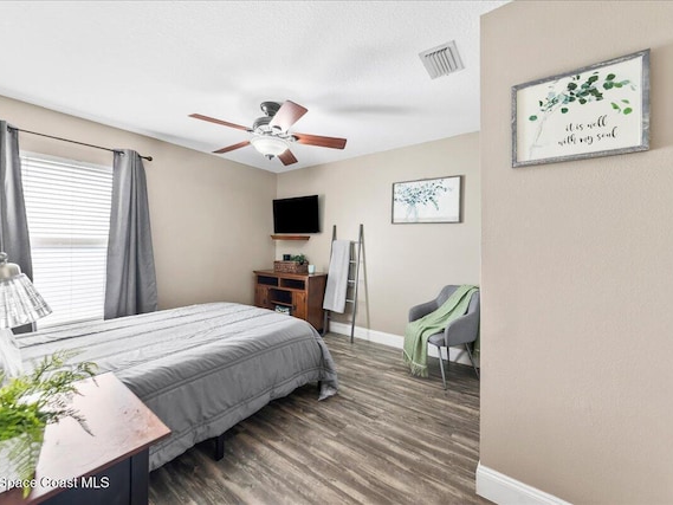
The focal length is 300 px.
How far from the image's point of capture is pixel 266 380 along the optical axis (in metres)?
2.12

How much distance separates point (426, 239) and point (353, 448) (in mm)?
2376

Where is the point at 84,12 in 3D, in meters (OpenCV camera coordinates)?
(-1.33, -1.27, 1.55)

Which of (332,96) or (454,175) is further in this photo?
(454,175)

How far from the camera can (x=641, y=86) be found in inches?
47.4

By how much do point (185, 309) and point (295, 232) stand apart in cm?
207

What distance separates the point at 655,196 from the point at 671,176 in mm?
81

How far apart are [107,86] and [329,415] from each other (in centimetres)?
306

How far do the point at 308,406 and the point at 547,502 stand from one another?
5.06 feet

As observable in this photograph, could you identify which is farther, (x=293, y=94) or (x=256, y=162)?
(x=256, y=162)

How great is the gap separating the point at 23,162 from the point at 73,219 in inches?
22.8

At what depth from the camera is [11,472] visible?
69 cm

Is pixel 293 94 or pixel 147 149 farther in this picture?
pixel 147 149

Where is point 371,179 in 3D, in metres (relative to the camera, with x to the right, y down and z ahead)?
(0.47, -0.97, 3.99)

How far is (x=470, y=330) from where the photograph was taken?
107 inches

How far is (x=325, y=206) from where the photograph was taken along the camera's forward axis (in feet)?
14.5

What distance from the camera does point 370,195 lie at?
401 cm

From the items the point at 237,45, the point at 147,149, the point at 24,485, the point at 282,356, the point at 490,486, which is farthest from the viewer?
the point at 147,149

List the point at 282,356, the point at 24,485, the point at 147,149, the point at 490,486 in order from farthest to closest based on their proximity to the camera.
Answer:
the point at 147,149
the point at 282,356
the point at 490,486
the point at 24,485

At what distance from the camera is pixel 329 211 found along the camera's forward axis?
4.39 metres

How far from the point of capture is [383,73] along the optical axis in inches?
83.6

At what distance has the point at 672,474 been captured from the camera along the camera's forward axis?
1.18 m

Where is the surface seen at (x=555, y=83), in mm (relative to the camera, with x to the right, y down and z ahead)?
(976, -755, 1373)
